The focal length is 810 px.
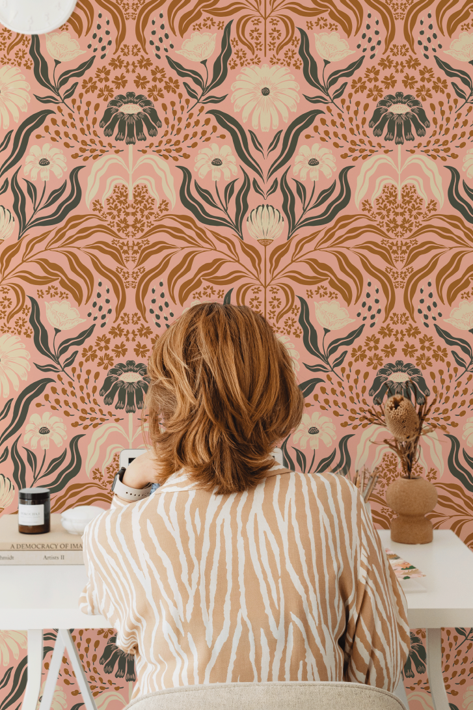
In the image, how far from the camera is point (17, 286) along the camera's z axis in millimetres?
2015

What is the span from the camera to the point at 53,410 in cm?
203

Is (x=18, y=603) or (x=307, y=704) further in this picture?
(x=18, y=603)

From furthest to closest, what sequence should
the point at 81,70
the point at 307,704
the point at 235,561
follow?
the point at 81,70 > the point at 235,561 > the point at 307,704

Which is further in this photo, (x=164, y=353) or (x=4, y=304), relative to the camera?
(x=4, y=304)

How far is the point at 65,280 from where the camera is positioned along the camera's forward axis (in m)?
2.01

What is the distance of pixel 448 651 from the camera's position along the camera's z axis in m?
2.06

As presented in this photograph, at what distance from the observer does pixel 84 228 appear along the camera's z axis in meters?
2.00

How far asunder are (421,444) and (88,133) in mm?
1137

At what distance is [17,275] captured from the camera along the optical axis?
2013 mm

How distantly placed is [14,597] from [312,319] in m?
0.95

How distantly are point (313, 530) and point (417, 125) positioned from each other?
4.22 feet

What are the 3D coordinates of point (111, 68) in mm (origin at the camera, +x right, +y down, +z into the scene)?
(-310, -710, 1976)

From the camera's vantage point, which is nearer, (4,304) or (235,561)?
(235,561)

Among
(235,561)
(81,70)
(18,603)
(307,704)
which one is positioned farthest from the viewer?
(81,70)

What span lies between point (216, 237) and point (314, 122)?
1.23ft

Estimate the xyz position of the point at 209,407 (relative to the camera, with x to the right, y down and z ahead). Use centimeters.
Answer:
(-4, 7, 111)

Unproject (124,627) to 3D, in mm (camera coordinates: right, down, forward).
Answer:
(-149, 362, 1101)

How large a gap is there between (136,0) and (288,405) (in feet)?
4.21

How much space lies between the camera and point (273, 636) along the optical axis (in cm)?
102

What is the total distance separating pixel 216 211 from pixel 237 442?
3.35ft

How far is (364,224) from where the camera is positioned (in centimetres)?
201

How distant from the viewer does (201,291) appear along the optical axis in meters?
2.02
